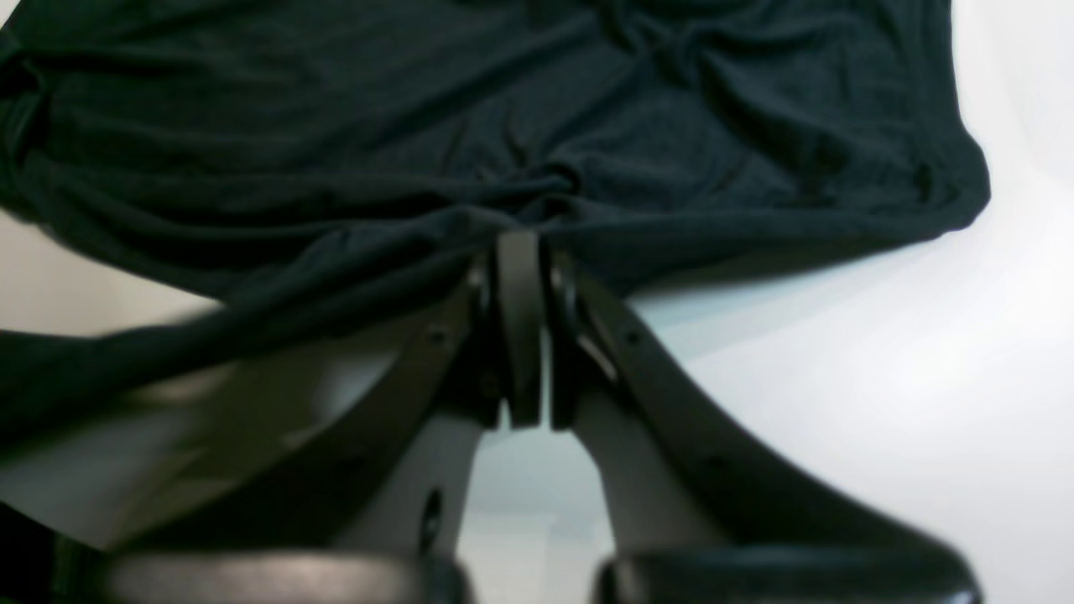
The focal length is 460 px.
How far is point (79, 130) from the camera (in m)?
0.24
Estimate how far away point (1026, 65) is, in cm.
24.4
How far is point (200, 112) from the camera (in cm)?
24.1
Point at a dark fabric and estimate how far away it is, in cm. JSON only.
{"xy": [278, 149], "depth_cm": 22.2}
